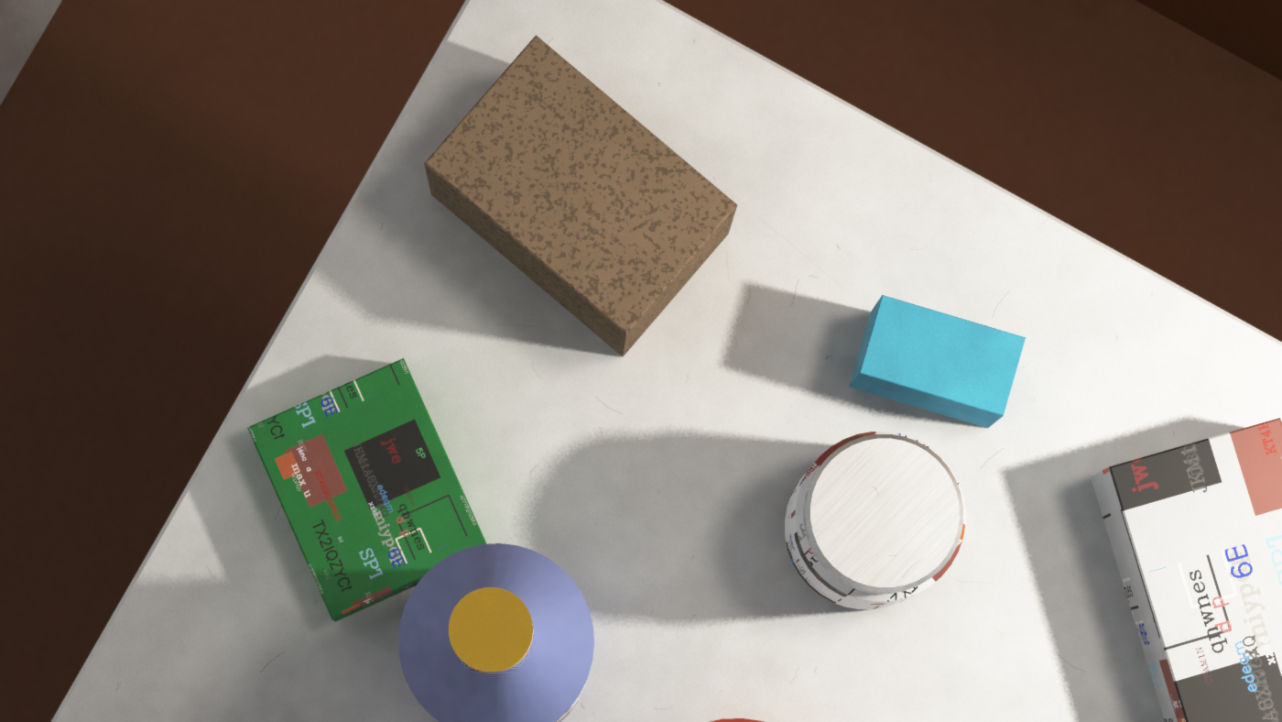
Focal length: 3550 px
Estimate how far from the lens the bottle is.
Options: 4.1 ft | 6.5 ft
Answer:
4.1 ft
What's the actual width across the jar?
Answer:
0.2 ft
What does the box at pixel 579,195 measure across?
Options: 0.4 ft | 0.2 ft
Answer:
0.4 ft
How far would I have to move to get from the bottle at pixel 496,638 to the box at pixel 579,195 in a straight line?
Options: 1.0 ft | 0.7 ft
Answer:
1.0 ft
